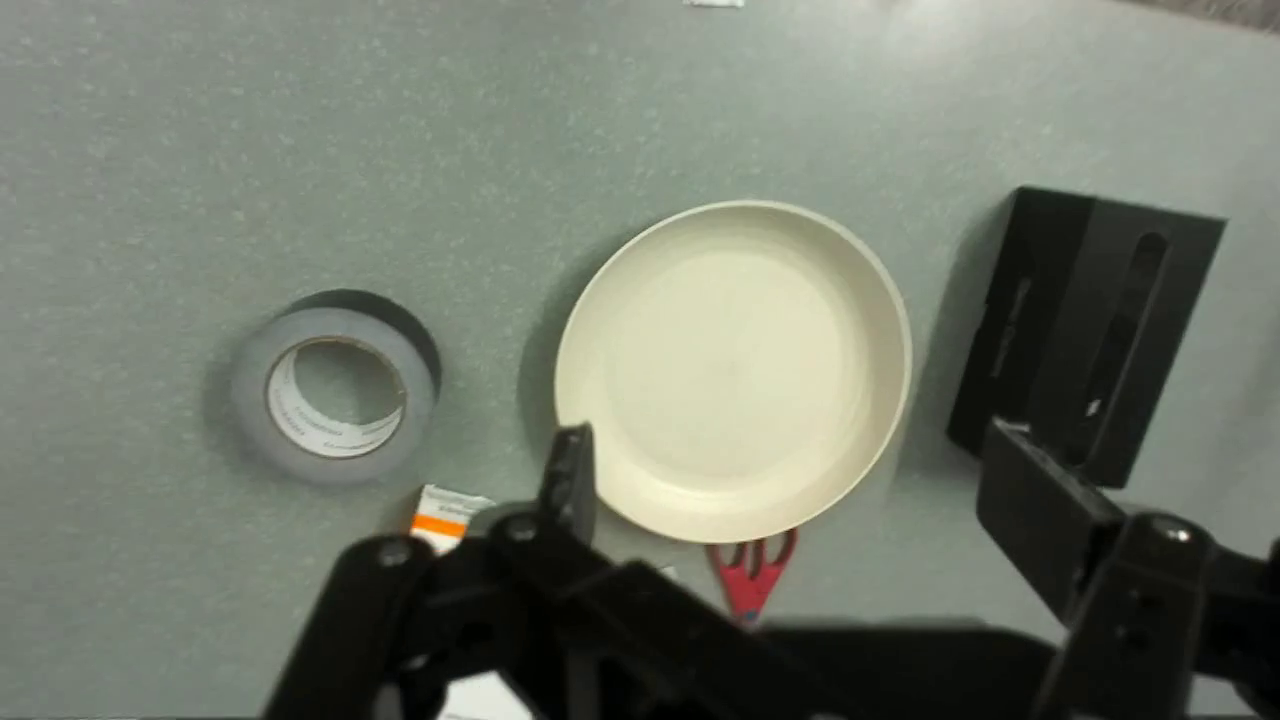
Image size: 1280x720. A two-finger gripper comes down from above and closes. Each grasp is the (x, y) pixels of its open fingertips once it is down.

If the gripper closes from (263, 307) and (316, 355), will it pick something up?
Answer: Yes

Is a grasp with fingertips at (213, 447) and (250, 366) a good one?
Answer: No

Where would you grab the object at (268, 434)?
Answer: [[248, 322], [312, 361]]

